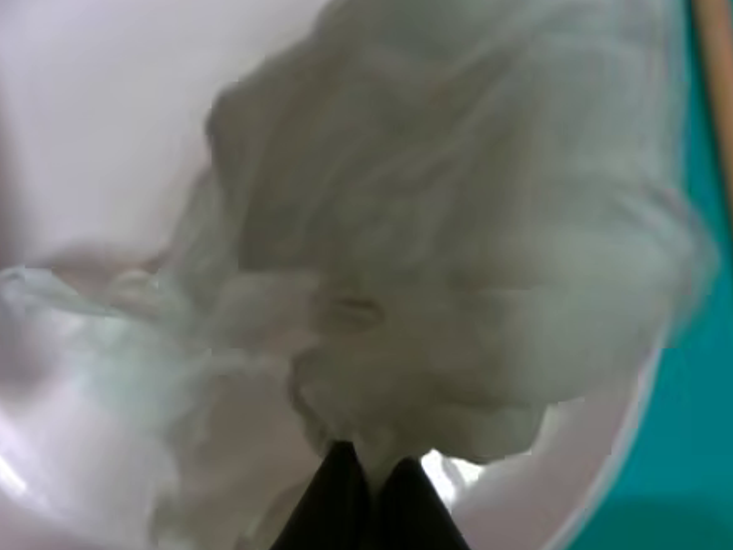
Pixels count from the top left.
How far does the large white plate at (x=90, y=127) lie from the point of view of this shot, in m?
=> 0.127 meters
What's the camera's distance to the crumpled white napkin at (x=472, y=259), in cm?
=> 13.1 centimeters
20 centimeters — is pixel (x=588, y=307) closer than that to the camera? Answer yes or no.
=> yes
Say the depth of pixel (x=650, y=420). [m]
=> 0.143 meters
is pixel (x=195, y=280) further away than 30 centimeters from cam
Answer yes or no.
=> no
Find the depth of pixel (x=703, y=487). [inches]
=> 5.8 inches
